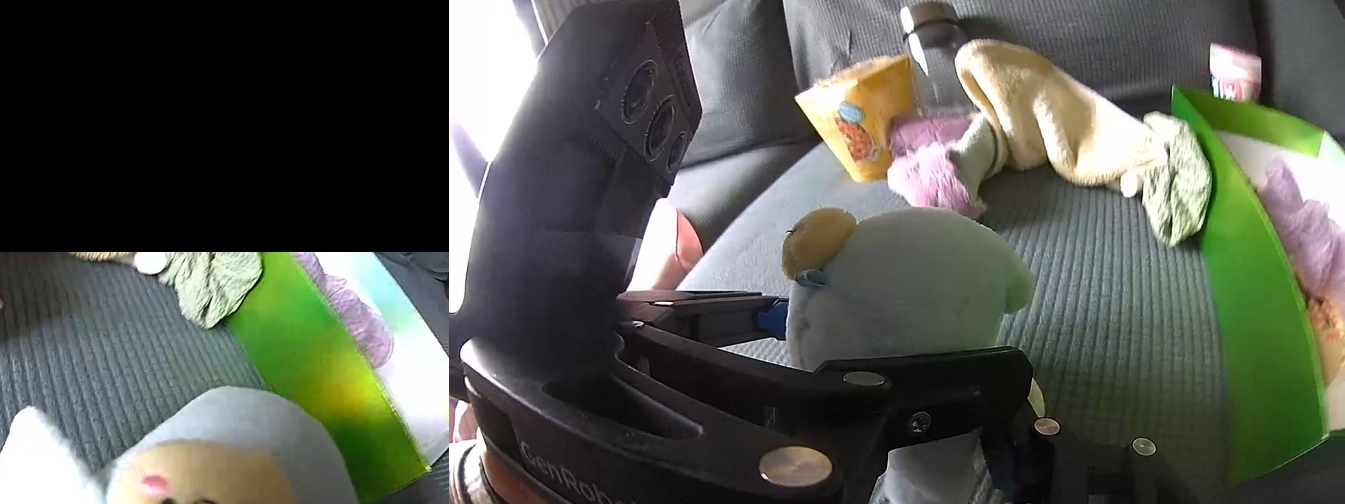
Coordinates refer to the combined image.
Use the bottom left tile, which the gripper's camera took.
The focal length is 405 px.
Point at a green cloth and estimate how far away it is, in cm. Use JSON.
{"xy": [214, 269], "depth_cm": 25.7}
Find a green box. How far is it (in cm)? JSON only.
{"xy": [320, 349], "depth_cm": 23.0}
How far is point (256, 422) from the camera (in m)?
0.08
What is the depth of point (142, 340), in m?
0.24
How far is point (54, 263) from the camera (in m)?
0.25
